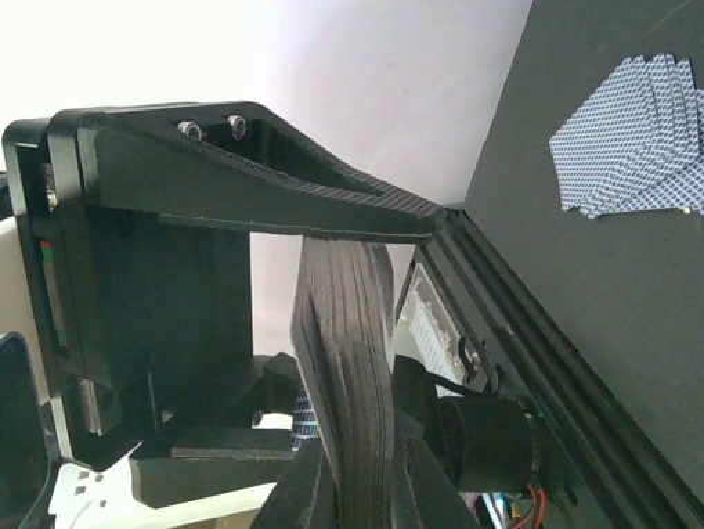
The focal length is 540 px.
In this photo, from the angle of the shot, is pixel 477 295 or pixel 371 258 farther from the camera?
pixel 477 295

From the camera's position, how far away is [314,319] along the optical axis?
0.097 m

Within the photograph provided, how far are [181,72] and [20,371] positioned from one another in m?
0.456

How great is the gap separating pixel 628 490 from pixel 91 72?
0.540 meters

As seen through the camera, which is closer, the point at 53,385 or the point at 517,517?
the point at 53,385

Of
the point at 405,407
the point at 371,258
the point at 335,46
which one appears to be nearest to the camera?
the point at 371,258

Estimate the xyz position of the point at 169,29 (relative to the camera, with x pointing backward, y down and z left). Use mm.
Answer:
(-494, -214, 167)

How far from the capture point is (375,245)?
4.65 inches

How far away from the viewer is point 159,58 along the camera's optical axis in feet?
1.658

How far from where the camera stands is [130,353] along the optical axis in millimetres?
141

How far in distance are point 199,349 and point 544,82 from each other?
0.368 m

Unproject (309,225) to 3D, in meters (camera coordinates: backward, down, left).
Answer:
(-0.118, -0.009, 0.009)

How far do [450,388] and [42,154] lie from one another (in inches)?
11.70

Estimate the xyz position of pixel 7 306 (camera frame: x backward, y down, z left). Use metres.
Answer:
(-0.132, 0.010, 0.086)

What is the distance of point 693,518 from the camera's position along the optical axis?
26.2 cm

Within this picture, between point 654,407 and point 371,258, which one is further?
point 654,407

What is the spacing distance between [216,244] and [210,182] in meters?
0.044

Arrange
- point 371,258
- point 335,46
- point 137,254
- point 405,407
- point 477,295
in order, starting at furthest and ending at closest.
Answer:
point 335,46, point 477,295, point 405,407, point 137,254, point 371,258

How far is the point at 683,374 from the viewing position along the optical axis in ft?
0.879

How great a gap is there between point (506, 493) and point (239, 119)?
1.089 ft

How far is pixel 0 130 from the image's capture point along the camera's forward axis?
0.518 meters

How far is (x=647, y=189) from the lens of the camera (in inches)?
11.91

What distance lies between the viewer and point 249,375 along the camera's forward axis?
0.176m
